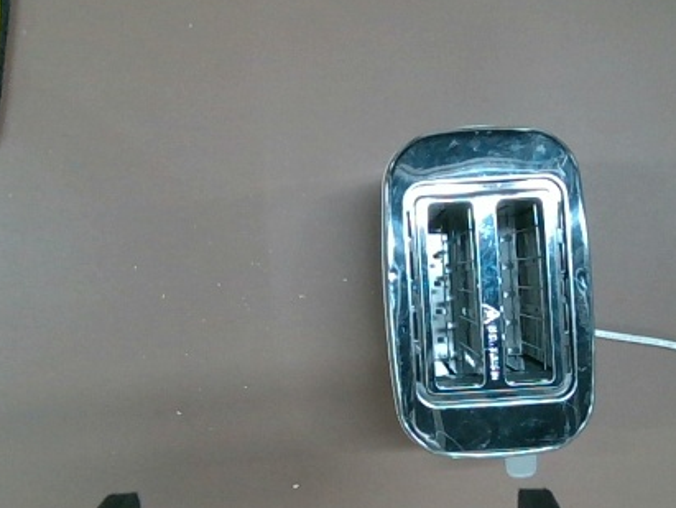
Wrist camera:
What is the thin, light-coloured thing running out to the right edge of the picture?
It is a power cord.

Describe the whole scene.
A shiny chrome two-slot toaster, seen from above, sits on a plain brownish surface with a few pale crumbs or specks scattered on it. Both slots are empty, and a light-coloured cord runs off to the right. Two dark tips poke in at the bottom edge of the picture.

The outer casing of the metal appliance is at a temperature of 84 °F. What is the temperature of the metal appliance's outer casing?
84 °F

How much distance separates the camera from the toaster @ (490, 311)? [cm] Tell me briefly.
Maybe 47.3 centimetres.

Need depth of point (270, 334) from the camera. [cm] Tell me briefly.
65.7 centimetres, roughly.

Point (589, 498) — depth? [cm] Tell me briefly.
Roughly 62.6 centimetres.

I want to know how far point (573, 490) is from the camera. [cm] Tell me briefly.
It's roughly 62.8 centimetres from the lens.

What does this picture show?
It shows a top-down view of a silver two-slot toaster on a brownish surface.

